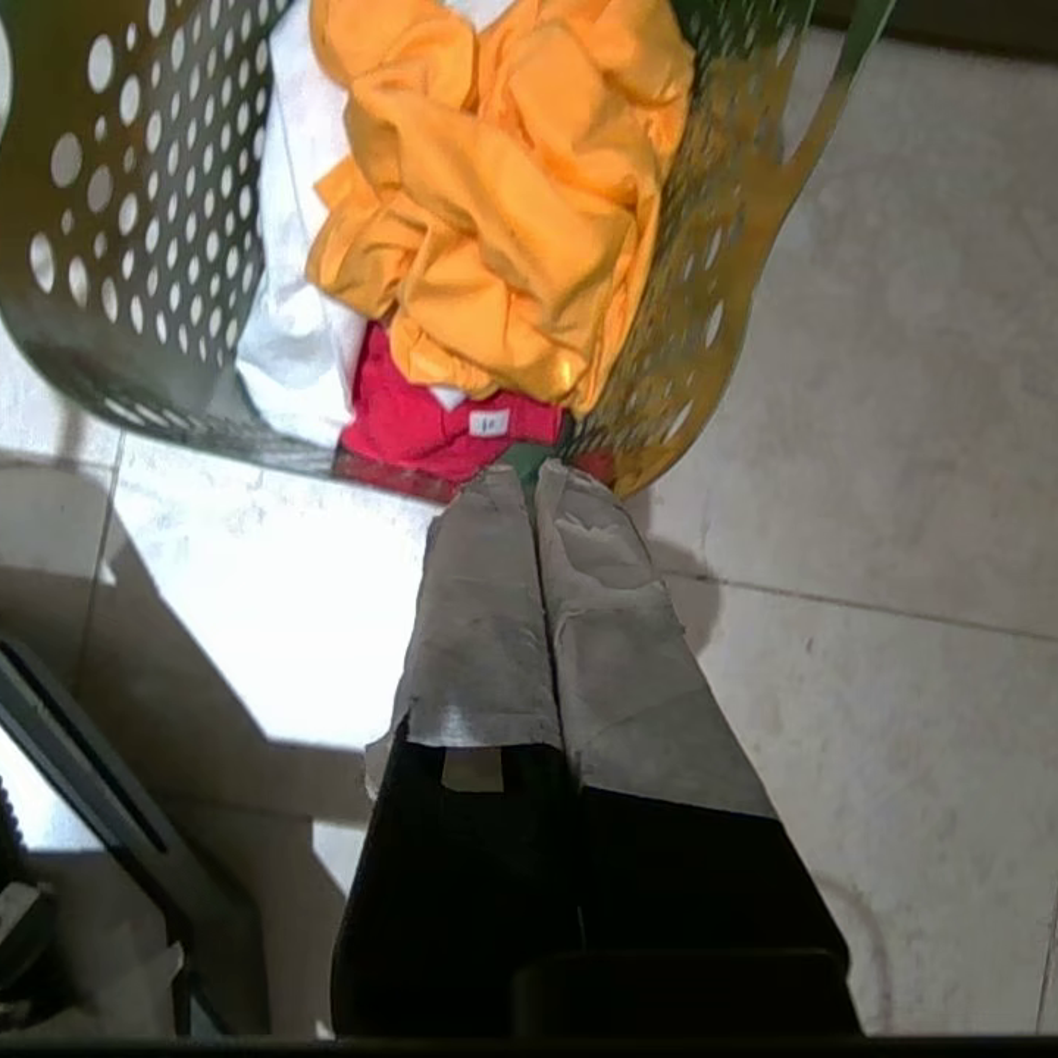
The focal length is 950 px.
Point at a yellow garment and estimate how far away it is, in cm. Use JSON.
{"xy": [490, 193], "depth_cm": 46.4}
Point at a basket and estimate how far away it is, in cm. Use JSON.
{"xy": [125, 174], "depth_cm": 40.9}
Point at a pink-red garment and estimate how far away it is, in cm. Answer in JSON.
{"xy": [412, 435], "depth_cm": 60.0}
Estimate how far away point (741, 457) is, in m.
0.64
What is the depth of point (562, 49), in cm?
48.2
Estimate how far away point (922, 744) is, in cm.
63.9
